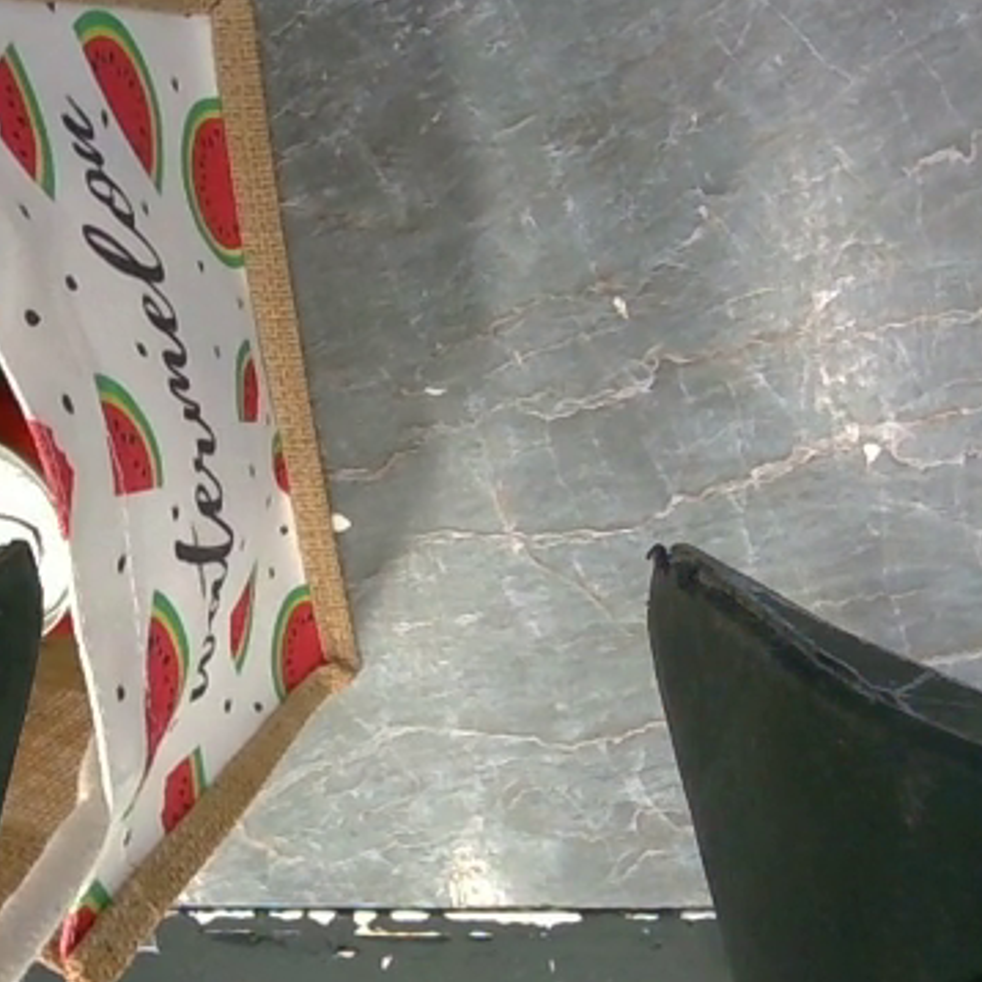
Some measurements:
**Question:** L/R offset to the bag at (113, 209) from the tips?
**Answer:** left 5.1 cm

**Question:** How far ahead of the fingertips, in the direction they point, is the bag at (113, 209)?
**Answer:** 11.3 cm

